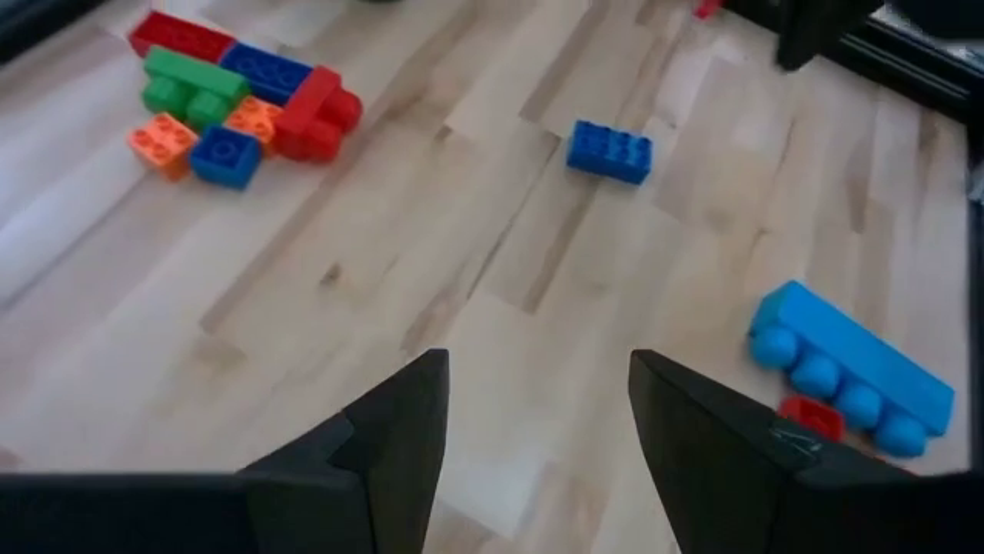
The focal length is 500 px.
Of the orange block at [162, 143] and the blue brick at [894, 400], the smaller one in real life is the orange block.
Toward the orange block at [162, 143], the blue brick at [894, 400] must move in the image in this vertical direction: up.
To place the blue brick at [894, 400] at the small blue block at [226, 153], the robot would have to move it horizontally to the left in the image.
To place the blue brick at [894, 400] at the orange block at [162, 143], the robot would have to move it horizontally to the left in the image.
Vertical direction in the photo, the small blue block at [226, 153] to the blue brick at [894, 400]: down.
